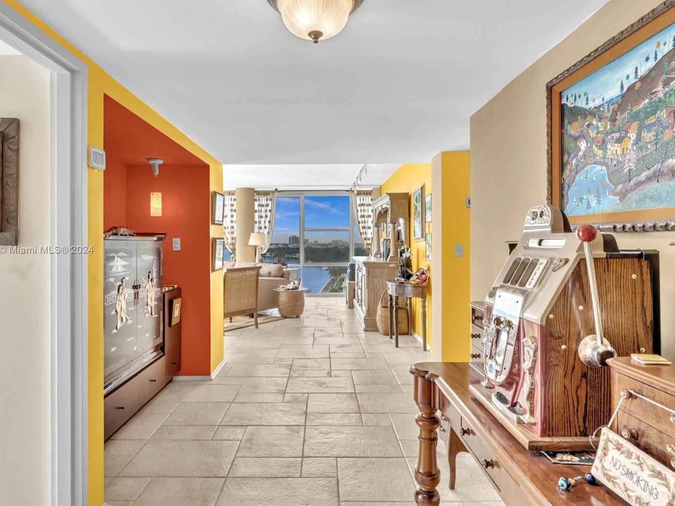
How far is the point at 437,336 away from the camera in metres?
4.20

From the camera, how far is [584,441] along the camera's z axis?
1.08 metres

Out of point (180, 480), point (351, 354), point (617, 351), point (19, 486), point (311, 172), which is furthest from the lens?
point (311, 172)

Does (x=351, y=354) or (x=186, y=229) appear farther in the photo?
(x=351, y=354)

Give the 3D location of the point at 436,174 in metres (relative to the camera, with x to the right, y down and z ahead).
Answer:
(1.06, -0.84, 4.33)

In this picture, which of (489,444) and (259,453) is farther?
(259,453)

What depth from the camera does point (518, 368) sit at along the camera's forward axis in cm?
120

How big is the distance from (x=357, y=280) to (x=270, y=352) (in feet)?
10.0

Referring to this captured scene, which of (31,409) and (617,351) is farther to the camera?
(31,409)

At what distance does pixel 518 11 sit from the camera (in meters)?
1.63

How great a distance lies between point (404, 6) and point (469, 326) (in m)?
3.39

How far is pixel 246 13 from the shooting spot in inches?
62.6

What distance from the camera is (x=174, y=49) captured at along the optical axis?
1888 millimetres

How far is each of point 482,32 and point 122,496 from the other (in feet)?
9.89

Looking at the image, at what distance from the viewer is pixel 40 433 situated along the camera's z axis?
1869 millimetres

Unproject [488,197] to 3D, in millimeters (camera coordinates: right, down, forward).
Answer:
(987, -366, 2660)

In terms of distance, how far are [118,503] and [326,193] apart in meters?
8.61

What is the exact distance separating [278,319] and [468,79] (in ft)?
18.6

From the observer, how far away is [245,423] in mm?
3090

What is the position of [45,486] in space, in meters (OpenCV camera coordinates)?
(-1.40, 1.12, 1.87)

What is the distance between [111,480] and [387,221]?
5474mm

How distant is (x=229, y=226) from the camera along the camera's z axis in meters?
9.80

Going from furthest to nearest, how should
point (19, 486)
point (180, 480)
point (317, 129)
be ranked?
point (317, 129) > point (180, 480) > point (19, 486)
